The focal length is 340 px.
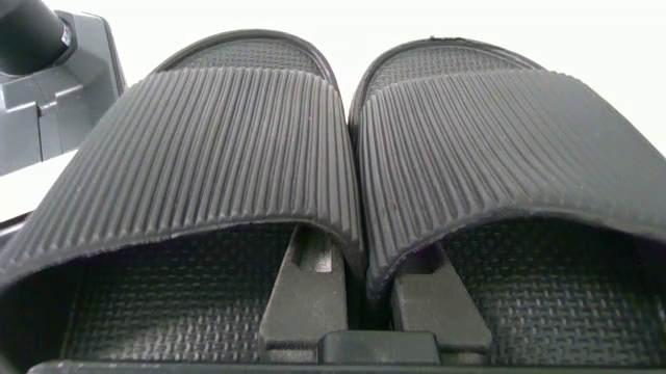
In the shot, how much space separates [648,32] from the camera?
0.31m

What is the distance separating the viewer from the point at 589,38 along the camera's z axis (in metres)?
0.31

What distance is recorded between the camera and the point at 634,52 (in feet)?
0.99

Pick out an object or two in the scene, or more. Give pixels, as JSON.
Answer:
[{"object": "black slippers", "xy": [229, 145]}]

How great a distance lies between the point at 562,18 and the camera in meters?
0.33
